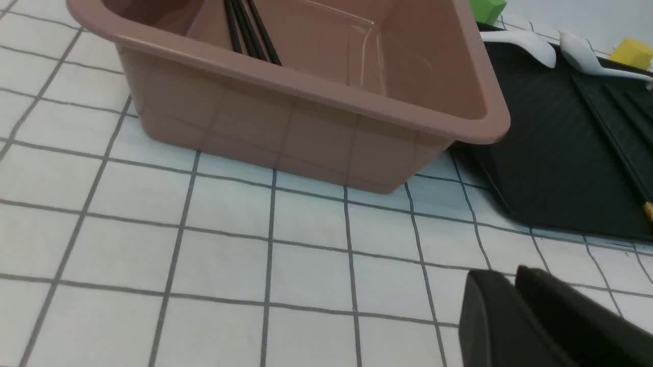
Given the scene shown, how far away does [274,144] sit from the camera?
0.27 meters

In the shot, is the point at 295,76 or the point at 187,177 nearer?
the point at 295,76

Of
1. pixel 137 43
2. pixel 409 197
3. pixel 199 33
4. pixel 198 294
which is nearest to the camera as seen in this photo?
pixel 137 43

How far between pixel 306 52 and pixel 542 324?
34.1cm

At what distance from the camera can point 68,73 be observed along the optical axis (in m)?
0.29

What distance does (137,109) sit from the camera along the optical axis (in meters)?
0.26

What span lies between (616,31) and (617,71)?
0.439ft

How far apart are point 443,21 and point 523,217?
15.5 centimetres

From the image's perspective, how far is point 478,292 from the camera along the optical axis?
0.11 metres

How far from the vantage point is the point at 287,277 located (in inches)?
9.60

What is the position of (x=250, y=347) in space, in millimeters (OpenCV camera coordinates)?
(-36, 73, 213)

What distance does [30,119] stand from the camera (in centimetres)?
26.1

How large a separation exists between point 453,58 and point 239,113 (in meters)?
0.15

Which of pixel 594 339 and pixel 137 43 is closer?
pixel 594 339

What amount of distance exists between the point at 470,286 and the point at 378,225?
0.18 meters

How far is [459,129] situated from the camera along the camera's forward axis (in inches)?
9.15

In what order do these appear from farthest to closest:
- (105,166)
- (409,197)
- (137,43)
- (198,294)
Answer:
(409,197)
(105,166)
(198,294)
(137,43)

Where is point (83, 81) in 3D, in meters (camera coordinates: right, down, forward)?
(-0.155, -0.068, 0.293)

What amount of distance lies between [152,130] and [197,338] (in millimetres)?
125

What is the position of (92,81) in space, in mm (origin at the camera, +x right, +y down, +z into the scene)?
(-151, -69, 295)

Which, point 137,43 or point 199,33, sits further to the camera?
point 199,33

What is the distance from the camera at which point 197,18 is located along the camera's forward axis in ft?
1.24

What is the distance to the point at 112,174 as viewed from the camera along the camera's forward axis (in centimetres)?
25.3
